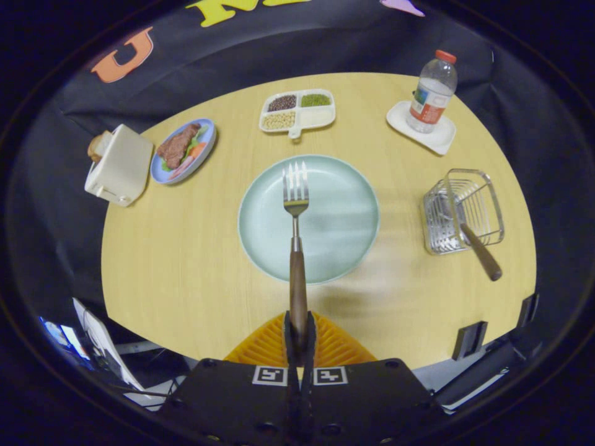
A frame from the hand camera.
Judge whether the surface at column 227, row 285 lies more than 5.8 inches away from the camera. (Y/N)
Y
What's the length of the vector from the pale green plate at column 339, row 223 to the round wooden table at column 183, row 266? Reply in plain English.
Measured point to point, the pale green plate at column 339, row 223 and the round wooden table at column 183, row 266 are 10.9 inches apart.
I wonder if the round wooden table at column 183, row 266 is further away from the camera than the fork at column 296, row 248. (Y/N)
Y
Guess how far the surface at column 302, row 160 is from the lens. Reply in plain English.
From the look of it, the surface at column 302, row 160 is 11.6 inches from the camera.
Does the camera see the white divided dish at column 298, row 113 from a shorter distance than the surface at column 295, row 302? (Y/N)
N
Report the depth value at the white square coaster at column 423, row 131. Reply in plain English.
The white square coaster at column 423, row 131 lies at roughly 11.3 inches from the camera.
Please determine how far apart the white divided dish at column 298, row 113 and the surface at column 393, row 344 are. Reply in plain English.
Measured point to point, the white divided dish at column 298, row 113 and the surface at column 393, row 344 are 19.3 inches apart.
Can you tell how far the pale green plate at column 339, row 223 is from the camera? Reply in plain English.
Relative to the camera, the pale green plate at column 339, row 223 sits at a depth of 10.7 inches.
